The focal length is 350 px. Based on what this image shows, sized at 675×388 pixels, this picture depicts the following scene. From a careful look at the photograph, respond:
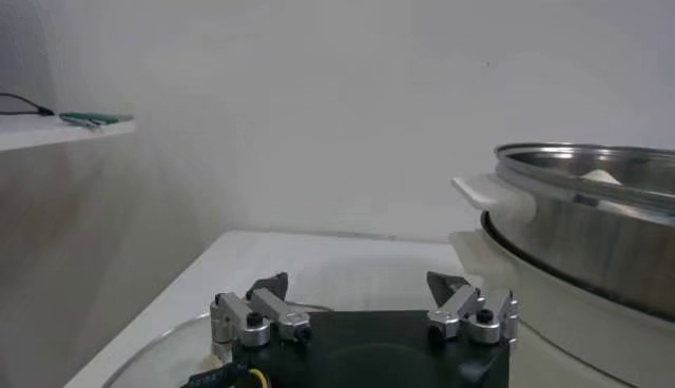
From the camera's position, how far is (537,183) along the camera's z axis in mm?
252

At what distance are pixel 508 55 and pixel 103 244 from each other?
858mm

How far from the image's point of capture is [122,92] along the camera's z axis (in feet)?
2.063

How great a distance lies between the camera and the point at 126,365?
1.130 ft

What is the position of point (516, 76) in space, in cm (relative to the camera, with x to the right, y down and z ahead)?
(29.0, -19.9, 56.8)

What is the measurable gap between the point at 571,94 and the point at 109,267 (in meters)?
0.956

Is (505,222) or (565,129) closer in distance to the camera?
(505,222)

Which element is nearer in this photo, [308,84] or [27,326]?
[308,84]

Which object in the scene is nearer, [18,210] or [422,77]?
[422,77]

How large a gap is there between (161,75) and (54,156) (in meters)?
0.287

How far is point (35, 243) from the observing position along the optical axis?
28.95 inches

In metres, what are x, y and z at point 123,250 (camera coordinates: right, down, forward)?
(-0.459, 0.112, 0.727)

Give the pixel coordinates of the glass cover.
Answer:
(157, 353)

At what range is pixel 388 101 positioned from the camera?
1.961 feet

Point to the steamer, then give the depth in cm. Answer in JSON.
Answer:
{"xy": [591, 232], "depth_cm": 21.9}

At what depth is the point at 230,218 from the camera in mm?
689

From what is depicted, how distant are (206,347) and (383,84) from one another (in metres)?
0.469

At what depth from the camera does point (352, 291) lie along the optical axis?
0.492 metres

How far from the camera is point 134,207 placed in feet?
2.283
